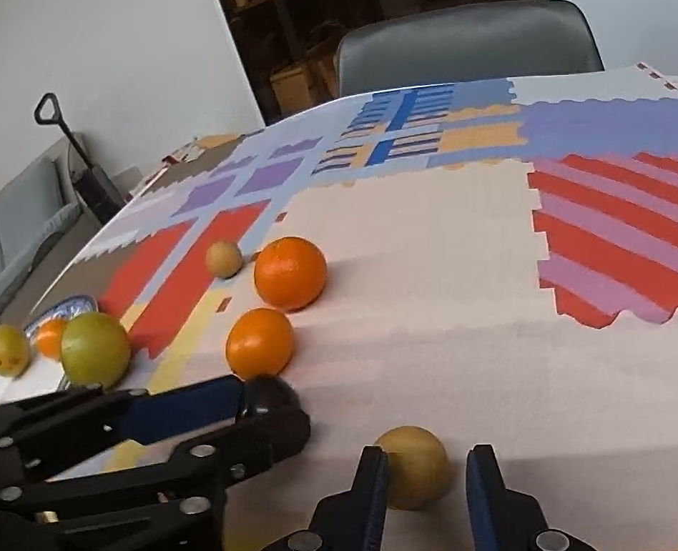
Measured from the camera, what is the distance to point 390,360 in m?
0.18

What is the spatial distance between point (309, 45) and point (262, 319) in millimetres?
1227

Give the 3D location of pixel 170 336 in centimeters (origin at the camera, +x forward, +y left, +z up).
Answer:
(26.6, 10.8, -3.5)

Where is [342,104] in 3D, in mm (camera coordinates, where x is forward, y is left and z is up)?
(589, 3, 240)

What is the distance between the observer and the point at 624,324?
153 mm

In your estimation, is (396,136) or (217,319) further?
(396,136)

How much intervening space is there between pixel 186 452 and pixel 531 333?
0.14 metres

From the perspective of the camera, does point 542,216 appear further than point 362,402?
Yes

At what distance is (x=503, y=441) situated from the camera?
0.444 feet

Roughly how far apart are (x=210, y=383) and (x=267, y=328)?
36mm

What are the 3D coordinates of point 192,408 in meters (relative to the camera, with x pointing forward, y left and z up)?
(0.163, 0.060, -0.050)

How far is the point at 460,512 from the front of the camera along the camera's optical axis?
0.12m

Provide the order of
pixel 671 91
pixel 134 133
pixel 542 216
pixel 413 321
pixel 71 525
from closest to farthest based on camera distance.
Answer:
1. pixel 71 525
2. pixel 413 321
3. pixel 542 216
4. pixel 671 91
5. pixel 134 133

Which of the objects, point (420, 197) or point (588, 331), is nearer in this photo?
point (588, 331)

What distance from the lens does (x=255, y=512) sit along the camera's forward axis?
14.7 cm

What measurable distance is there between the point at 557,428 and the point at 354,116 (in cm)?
46.2

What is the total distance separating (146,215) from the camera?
515 mm

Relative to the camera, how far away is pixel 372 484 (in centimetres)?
9.5

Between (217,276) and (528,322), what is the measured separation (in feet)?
0.67

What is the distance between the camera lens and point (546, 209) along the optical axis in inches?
9.30

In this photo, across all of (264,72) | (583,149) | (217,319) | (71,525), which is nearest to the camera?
(71,525)

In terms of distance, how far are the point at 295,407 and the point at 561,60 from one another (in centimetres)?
56.6

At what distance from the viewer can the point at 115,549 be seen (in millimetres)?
74
